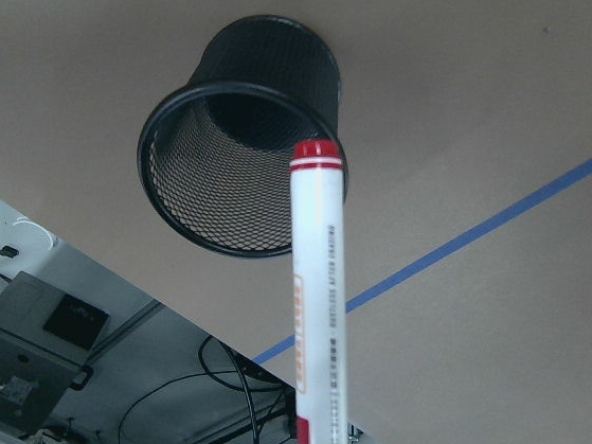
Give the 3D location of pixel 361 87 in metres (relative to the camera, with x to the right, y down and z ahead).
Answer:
(0.038, -0.078, 0.289)

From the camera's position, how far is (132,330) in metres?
1.64

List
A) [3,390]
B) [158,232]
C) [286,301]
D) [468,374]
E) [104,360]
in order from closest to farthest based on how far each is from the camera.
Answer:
[158,232] → [286,301] → [468,374] → [3,390] → [104,360]

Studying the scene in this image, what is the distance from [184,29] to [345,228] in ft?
0.57

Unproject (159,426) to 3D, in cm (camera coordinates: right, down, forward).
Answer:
(-57.5, 86.0, 203.5)

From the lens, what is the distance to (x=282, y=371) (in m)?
0.46

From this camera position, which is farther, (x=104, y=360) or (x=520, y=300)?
(x=104, y=360)

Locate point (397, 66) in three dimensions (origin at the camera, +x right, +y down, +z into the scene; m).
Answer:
(0.057, -0.087, 0.279)

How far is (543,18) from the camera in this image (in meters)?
0.26

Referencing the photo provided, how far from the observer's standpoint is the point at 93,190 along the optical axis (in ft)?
1.14

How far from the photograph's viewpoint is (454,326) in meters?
0.41

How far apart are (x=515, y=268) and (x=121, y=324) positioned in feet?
4.90

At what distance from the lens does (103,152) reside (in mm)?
328

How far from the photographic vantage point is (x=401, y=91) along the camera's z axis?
0.946 ft

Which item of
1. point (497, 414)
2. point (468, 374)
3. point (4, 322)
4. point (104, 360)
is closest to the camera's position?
point (468, 374)

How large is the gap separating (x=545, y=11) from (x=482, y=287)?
20.1 cm

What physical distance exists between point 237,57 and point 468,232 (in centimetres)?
21.0

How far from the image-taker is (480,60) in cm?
27.4

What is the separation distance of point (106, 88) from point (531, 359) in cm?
39.9

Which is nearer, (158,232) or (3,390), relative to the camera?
(158,232)

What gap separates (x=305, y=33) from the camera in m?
0.27

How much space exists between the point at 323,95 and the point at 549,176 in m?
0.17

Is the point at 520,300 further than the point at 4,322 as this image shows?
No
